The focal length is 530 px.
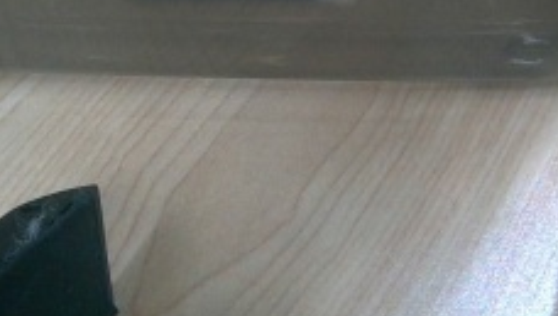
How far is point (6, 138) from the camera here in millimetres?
115

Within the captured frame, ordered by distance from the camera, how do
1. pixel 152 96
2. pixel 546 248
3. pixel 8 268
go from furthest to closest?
pixel 152 96, pixel 546 248, pixel 8 268

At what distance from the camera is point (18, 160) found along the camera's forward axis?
0.113 meters

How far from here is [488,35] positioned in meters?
0.122

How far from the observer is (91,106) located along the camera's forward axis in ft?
0.387

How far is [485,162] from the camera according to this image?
0.348ft

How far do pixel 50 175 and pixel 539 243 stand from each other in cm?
9.8

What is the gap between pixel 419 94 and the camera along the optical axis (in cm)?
11.5

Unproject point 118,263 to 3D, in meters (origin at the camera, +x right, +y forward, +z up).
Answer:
(-0.030, 0.101, -0.020)

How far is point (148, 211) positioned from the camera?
105 mm

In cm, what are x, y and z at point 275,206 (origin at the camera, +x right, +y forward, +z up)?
(-0.1, 10.4, -1.0)

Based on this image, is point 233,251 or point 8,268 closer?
point 8,268

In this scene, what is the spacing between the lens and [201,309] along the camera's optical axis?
9.5cm

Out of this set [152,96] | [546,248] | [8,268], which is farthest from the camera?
[152,96]

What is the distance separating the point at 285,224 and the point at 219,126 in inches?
1.04

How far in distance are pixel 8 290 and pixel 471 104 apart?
0.093 metres

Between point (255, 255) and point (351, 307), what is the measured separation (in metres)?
0.020

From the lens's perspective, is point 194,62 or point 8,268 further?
point 194,62

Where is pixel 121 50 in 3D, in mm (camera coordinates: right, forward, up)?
(-36, 125, 24)

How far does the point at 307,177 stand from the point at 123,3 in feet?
0.209

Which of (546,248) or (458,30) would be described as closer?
(546,248)

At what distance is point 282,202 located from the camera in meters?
0.105

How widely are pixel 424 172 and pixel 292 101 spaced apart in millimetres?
32
